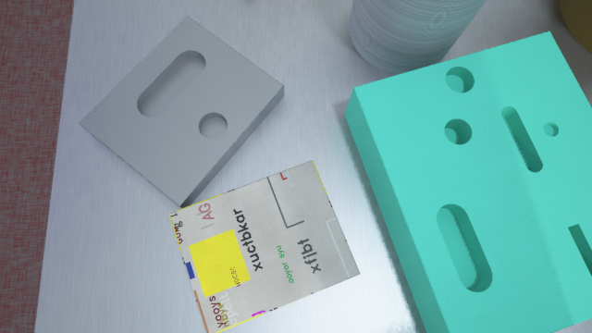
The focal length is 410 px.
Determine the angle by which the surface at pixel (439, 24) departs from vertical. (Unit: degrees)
about 1 deg
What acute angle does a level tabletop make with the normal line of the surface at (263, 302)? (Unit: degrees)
about 90 deg
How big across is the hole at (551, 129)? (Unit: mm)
about 9 millimeters
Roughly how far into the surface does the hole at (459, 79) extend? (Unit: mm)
about 10 millimeters
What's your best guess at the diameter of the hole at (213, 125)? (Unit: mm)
about 18 millimeters
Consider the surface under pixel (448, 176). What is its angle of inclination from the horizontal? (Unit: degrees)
about 0 deg
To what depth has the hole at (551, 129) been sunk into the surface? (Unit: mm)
about 4 millimeters
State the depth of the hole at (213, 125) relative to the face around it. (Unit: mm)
about 8 millimeters
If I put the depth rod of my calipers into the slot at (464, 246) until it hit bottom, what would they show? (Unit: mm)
about 14 millimeters
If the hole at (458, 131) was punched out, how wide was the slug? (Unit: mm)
about 16 millimeters
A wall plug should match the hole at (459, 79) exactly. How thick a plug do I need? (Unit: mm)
about 17 millimeters
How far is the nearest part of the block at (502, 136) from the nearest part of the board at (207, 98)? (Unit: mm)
about 42 millimeters
